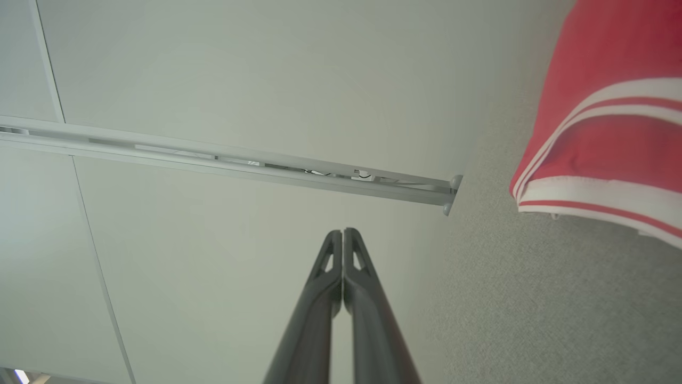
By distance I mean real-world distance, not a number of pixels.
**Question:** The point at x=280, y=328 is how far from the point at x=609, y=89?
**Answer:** 0.958 m.

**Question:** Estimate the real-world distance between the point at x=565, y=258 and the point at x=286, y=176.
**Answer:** 0.569 m.

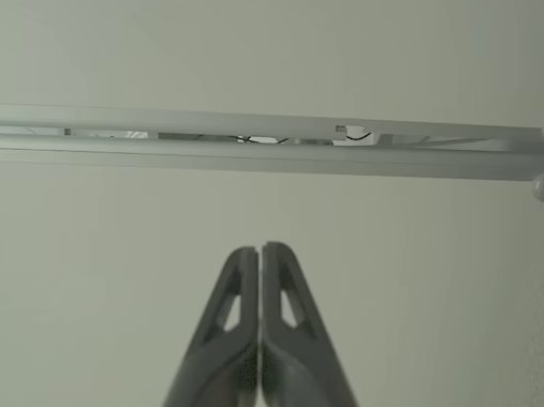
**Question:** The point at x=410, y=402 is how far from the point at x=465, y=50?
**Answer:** 0.532 m.

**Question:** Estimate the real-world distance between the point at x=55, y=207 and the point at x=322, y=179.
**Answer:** 0.373 m.

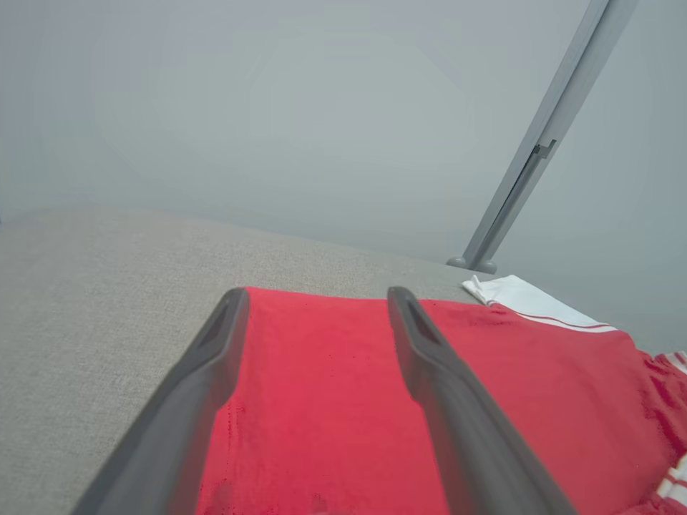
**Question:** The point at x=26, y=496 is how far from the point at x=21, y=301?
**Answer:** 0.150 m.

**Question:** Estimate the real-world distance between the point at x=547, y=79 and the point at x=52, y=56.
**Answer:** 0.781 m.

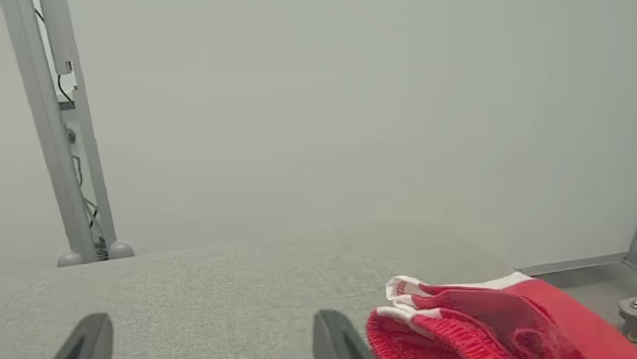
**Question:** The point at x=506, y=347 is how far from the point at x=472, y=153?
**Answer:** 0.644 m.

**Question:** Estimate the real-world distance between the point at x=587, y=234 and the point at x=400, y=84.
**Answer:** 0.478 m.

